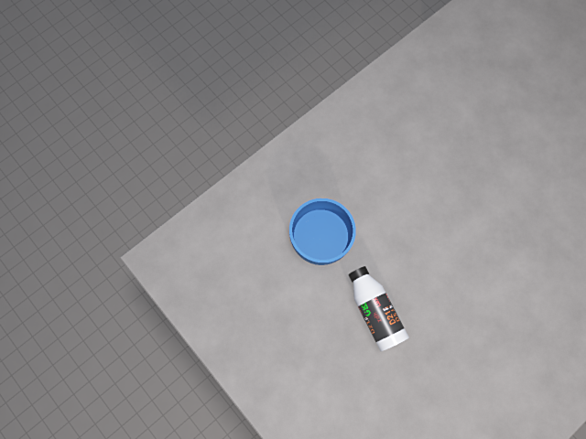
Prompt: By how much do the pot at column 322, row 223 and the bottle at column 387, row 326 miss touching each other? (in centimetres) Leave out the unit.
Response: 2.7

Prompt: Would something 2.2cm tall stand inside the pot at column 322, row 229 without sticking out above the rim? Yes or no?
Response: yes

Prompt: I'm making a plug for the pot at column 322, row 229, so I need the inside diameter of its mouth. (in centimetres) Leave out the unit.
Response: 9.4

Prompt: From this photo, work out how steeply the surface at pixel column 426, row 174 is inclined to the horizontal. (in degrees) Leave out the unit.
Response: 0

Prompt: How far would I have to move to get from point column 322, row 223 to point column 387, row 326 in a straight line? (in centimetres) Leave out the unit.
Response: 19.5

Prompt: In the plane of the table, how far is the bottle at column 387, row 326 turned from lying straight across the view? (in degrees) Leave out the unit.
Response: 65

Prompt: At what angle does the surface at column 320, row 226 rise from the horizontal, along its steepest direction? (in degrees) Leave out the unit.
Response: 0

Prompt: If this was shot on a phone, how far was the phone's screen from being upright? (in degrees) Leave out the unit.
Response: 74

